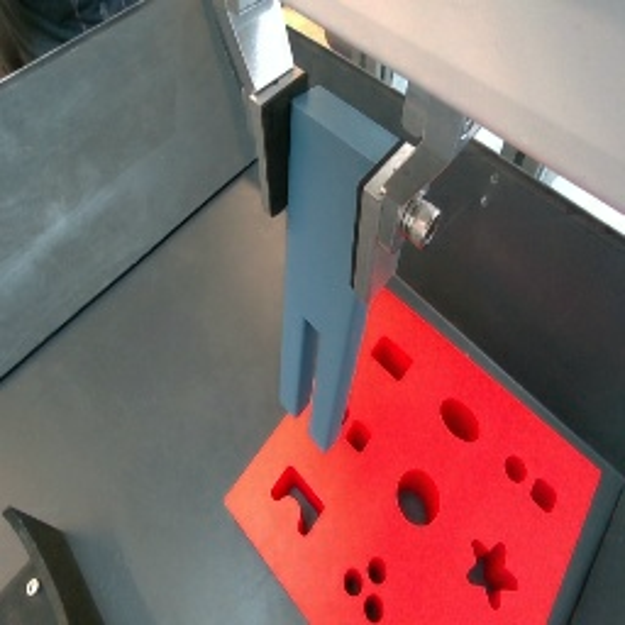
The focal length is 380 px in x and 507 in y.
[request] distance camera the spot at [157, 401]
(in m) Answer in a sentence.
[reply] Looking through the camera, the spot at [157, 401] is about 0.415 m away.
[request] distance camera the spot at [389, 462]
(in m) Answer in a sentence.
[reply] Looking through the camera, the spot at [389, 462] is about 0.328 m away.
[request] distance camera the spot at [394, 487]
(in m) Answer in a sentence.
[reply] Looking through the camera, the spot at [394, 487] is about 0.320 m away.
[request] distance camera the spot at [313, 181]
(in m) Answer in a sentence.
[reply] Looking through the camera, the spot at [313, 181] is about 0.137 m away.
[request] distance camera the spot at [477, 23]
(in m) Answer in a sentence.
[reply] Looking through the camera, the spot at [477, 23] is about 0.064 m away.
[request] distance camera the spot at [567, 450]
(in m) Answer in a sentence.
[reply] Looking through the camera, the spot at [567, 450] is about 0.327 m away.
